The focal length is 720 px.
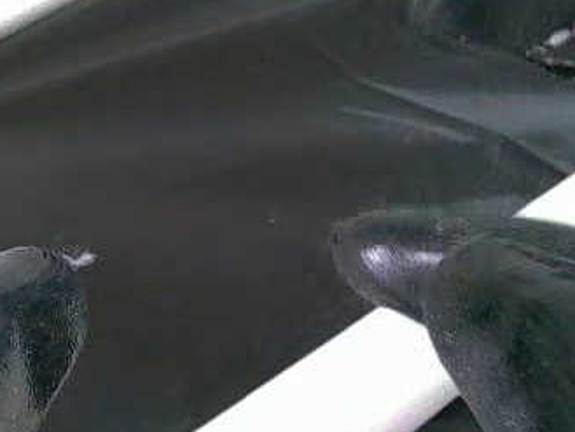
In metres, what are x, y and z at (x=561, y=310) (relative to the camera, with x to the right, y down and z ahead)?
(0.027, 0.009, 0.074)

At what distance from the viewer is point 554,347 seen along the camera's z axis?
72 mm

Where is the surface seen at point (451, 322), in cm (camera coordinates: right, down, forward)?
(2.1, 1.4, 9.6)

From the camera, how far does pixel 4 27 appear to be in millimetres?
571

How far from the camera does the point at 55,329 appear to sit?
83 mm

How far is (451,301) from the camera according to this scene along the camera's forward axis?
96 millimetres

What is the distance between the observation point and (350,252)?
0.443 ft

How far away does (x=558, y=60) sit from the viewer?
0.544 ft

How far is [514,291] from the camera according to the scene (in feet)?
0.267

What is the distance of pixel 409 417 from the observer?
0.652 feet

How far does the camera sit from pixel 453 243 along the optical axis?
0.351ft

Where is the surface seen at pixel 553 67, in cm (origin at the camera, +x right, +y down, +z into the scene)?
(5.8, -3.3, 16.8)
